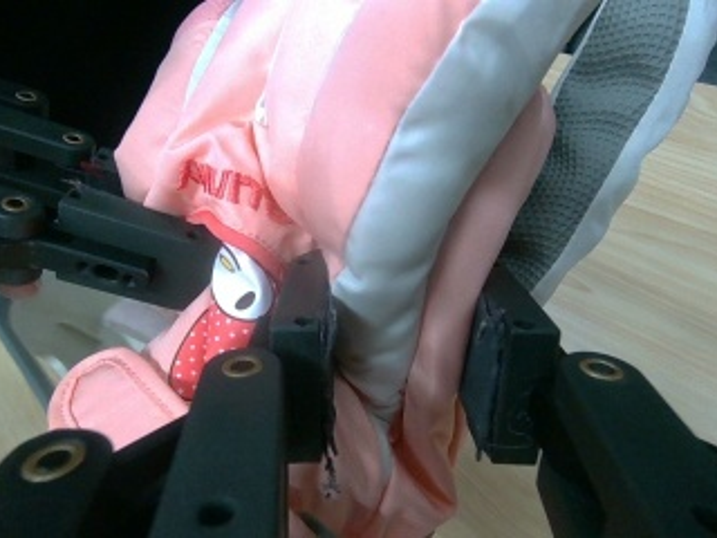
The spot at column 393, row 101 from the spot at column 301, row 335, distance, in cm? Leave out the unit.

3.7

Along the viewing direction, how far away is the glove at pixel column 364, row 135, in cm? Leave out the unit.

7.5

Please report the distance between the lens and the spot at column 301, row 335. (in cm) Leave out the unit.

7.1

Between the spot at column 711, row 362 and the spot at column 451, row 303, which is nearer the lens?

spot at column 451, row 303

Depth of the spot at column 254, row 279 from the viewer, in cm? Leave out the unit.

8.7

